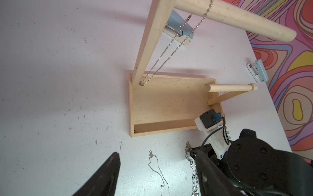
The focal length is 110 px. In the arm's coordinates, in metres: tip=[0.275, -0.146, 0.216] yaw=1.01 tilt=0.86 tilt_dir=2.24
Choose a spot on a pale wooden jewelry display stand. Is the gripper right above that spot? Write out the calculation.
Pale wooden jewelry display stand: pixel (169, 105)
Going straight down, the gripper lands at: (128, 143)
Error right in the image: about 0.116 m
Error up in the image: about 0.103 m
Image right, in the arm's axes = (cos(yaw), sin(yaw)) = (cos(1.01), sin(1.01)) = (0.532, 0.847)
Image up, in the arm's axes = (-sin(yaw), cos(yaw)) = (-0.847, 0.532)
Move = error right * image right + error up * image up = 0.116 * (0.532, 0.847) + 0.103 * (-0.847, 0.532) = (-0.026, 0.153) m
Goal = tip + move = (0.275, -0.146) + (-0.026, 0.153) = (0.249, 0.007) m
Length of the move = sqrt((-0.026)^2 + 0.153^2) = 0.155 m
Lined up (within 0.02 m)? 0.155 >= 0.02, so no
